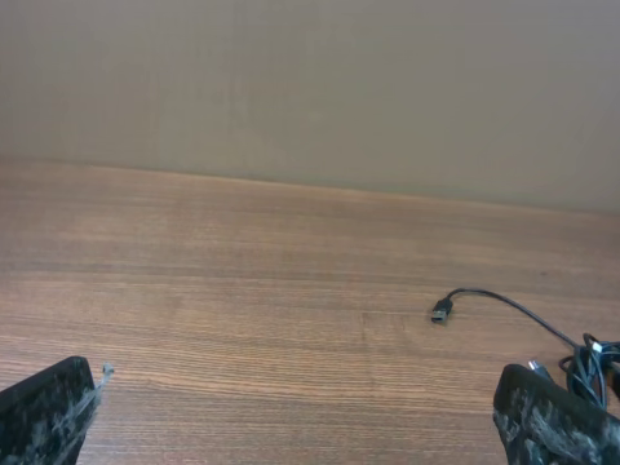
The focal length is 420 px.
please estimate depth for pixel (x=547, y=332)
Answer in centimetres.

39.4 cm or so.

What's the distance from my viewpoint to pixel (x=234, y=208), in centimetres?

It's about 53.0 cm away.

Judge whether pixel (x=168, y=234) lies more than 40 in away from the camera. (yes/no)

No.

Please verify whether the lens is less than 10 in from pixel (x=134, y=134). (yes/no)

No.

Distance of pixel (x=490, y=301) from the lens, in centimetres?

Looks like 42.5 cm.

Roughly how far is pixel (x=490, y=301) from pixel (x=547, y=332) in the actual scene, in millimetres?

I'd say 56 mm.

